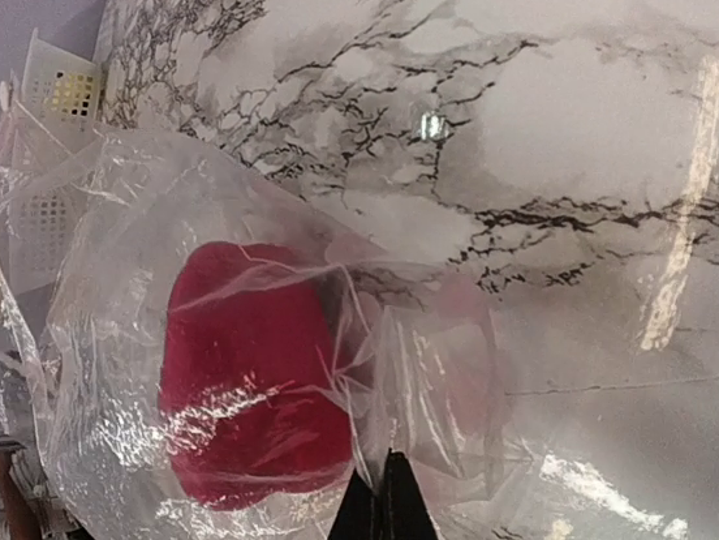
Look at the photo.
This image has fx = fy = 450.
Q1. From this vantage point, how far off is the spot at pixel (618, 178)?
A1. 9.5 cm

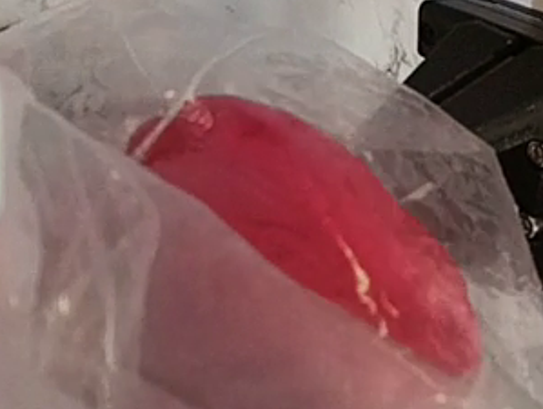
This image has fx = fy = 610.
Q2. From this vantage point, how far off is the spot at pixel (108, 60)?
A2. 12.6 cm

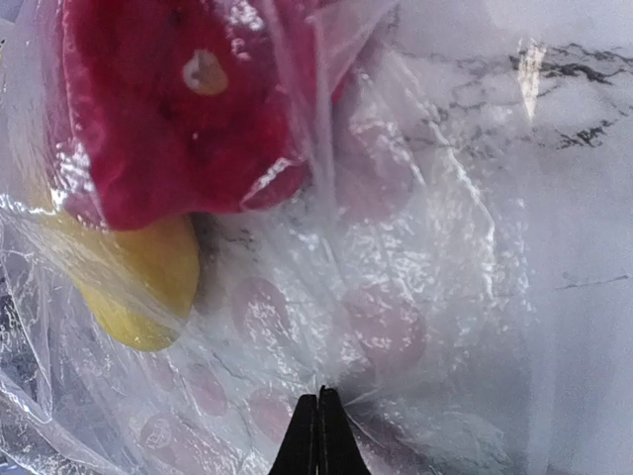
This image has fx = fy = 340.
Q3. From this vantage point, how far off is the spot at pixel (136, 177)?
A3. 7.4 cm

